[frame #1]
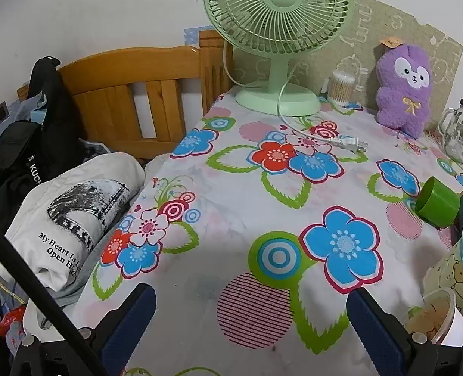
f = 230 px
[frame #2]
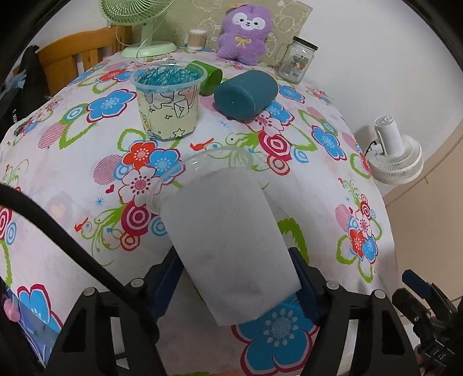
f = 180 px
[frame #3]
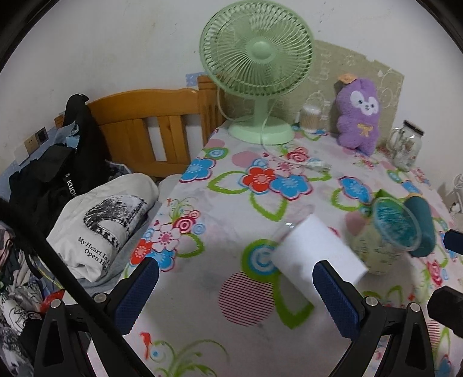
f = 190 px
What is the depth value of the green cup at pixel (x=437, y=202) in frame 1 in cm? Approx. 18.3 centimeters.
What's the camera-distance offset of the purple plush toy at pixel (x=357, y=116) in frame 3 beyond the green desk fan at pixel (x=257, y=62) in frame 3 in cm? Approx. 10.7 centimeters.
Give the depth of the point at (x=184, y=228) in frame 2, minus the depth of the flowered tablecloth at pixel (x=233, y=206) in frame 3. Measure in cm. -17.7 centimeters.
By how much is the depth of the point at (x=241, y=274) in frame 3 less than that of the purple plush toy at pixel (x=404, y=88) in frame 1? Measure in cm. 15.4 centimeters.
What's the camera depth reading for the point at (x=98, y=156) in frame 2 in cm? Approx. 14.7 centimeters.
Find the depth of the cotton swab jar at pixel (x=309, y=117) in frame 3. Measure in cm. Approx. 46.7 centimeters.
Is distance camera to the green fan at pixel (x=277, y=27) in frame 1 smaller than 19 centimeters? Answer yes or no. No.
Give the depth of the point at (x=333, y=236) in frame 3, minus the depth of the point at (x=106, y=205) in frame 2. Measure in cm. 2.1 centimeters.
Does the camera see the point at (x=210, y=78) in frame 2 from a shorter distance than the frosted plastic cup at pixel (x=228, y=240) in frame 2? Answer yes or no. No.
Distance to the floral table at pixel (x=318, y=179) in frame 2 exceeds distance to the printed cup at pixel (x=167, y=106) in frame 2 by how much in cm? Approx. 7.4 centimeters.
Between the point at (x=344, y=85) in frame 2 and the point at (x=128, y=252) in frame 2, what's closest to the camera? The point at (x=128, y=252) in frame 2.
